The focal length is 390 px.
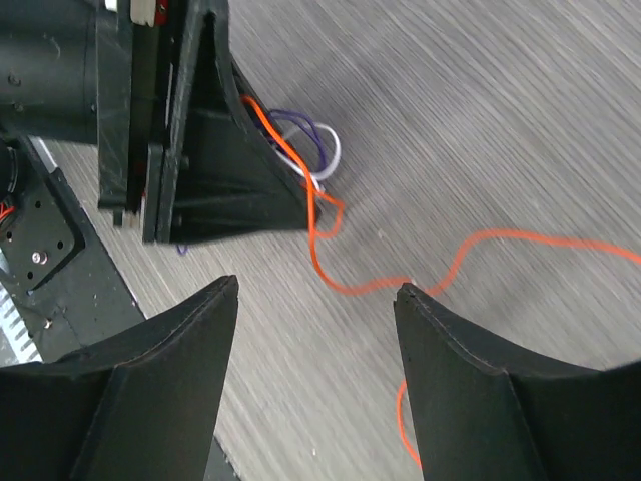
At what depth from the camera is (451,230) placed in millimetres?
220

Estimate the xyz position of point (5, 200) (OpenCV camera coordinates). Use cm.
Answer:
(-25.2, -3.1, 30.9)

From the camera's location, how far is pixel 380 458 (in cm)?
23.1

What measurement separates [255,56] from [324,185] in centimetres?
10.0

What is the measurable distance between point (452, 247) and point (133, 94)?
0.562 ft

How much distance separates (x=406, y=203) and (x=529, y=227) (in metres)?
0.067

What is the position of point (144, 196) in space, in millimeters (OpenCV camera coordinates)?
(-73, -18, 160)

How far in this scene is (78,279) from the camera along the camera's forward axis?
11.89 inches

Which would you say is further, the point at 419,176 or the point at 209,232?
the point at 419,176

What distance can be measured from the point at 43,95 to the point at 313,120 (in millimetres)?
148

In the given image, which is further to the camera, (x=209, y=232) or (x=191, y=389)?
(x=209, y=232)

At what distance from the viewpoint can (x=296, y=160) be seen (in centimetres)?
22.2

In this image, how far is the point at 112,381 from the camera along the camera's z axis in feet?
0.198

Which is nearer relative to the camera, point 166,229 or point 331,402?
point 166,229

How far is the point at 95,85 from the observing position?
132 millimetres

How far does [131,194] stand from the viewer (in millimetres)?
156

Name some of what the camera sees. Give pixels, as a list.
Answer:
- orange cable (483, 234)

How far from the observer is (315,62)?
9.68 inches
